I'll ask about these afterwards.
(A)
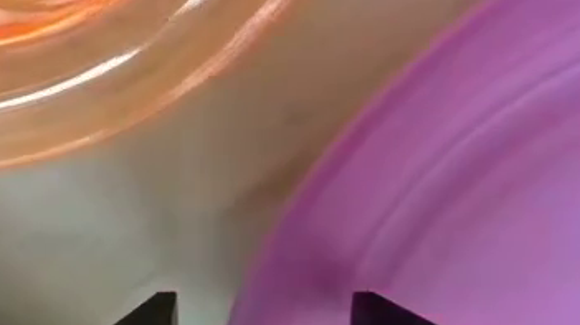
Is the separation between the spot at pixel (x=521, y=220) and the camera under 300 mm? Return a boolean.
true
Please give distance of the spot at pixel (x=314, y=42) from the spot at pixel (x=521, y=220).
60 mm
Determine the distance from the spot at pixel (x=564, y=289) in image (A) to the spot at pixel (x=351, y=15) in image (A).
81 mm
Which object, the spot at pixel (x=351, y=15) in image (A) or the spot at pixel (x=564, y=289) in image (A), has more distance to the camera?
the spot at pixel (x=564, y=289) in image (A)
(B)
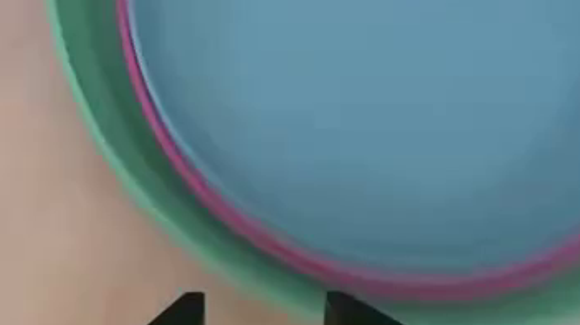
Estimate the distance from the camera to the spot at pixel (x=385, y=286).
171 mm
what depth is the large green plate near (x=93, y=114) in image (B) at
165 mm
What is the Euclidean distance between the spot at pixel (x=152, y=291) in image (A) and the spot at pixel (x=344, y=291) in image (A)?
43 mm
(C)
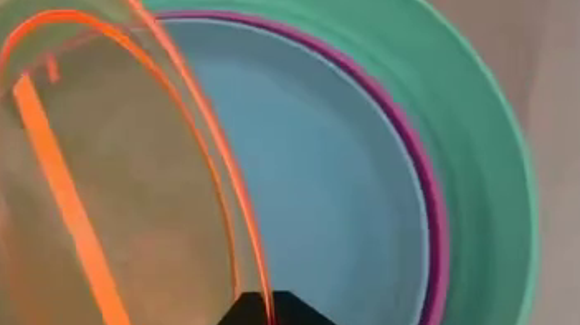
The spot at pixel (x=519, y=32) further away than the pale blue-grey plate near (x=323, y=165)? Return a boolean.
true
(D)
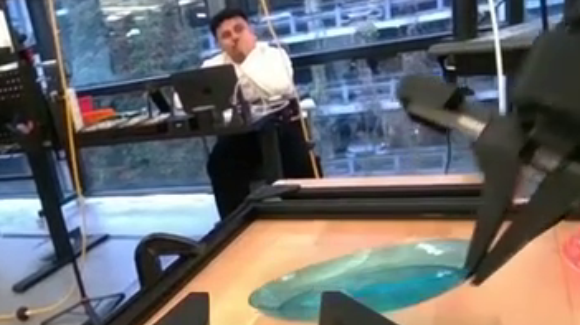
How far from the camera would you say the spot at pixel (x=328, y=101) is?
3441 mm
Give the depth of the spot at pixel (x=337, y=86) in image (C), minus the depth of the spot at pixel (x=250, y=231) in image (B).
55 mm
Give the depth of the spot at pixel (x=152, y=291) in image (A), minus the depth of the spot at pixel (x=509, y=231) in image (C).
-83 mm
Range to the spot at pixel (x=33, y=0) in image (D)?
3337 mm
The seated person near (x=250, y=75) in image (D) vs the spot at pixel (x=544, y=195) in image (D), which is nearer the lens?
the spot at pixel (x=544, y=195) in image (D)
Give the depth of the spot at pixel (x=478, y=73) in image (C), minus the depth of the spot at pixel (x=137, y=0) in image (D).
-3314 mm
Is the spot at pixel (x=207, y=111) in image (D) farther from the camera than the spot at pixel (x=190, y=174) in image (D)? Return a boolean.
false
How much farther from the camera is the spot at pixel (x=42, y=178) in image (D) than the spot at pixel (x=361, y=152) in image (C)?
2548 mm
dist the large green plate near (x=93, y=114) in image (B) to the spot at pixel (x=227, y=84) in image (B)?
45 mm
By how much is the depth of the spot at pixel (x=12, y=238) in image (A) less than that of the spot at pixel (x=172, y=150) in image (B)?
66 mm
